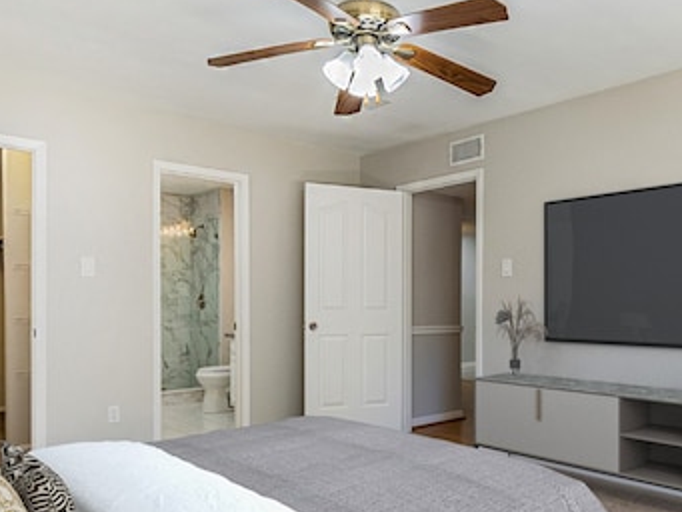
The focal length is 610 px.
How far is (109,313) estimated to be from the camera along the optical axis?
431cm

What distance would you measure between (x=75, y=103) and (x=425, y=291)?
322cm

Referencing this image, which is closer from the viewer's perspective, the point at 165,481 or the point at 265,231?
the point at 165,481

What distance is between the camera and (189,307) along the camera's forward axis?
7.84m

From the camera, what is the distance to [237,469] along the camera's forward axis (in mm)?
2042

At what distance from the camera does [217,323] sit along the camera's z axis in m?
7.65

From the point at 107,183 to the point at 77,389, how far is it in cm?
137

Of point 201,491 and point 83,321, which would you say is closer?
point 201,491

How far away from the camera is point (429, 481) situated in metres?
1.81

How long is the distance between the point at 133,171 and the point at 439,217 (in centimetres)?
283

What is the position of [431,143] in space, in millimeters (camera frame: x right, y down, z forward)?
(759, -914, 5002)

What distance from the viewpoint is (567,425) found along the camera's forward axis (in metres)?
3.33

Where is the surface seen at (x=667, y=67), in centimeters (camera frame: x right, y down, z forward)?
(187, -108, 334)

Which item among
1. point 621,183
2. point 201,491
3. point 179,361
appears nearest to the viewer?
point 201,491

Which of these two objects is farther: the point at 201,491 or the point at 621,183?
the point at 621,183

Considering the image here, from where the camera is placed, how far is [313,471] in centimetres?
197

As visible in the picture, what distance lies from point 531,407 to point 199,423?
3540 millimetres

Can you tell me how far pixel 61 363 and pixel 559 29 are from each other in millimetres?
3534

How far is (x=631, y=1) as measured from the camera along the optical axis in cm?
266

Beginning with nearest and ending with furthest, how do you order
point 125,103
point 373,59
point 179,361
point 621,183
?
point 373,59
point 621,183
point 125,103
point 179,361

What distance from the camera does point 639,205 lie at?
11.5 feet

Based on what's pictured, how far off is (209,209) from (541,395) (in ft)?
17.2

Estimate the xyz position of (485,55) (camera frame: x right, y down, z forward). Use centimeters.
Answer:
(80, -110, 335)
